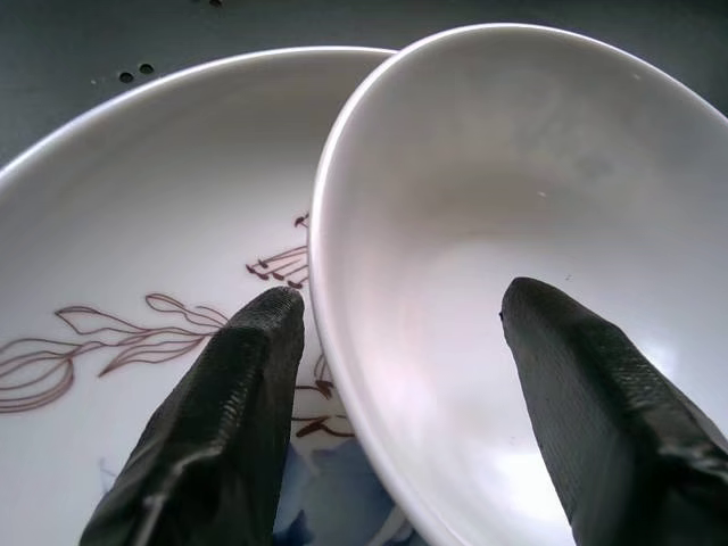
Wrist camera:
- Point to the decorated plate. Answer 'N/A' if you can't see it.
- (148, 250)
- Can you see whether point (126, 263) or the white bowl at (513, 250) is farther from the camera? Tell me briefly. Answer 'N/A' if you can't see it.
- The white bowl at (513, 250), I'd say.
